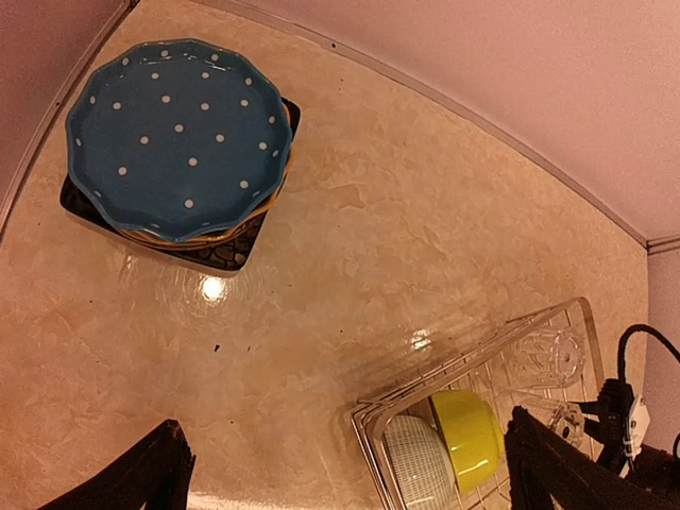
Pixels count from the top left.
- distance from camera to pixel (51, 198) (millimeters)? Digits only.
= 286
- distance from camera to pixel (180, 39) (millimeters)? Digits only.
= 292
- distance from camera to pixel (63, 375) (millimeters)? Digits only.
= 264
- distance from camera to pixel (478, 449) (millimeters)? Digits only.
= 281
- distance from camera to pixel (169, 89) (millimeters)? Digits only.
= 293
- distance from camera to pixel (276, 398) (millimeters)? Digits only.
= 337
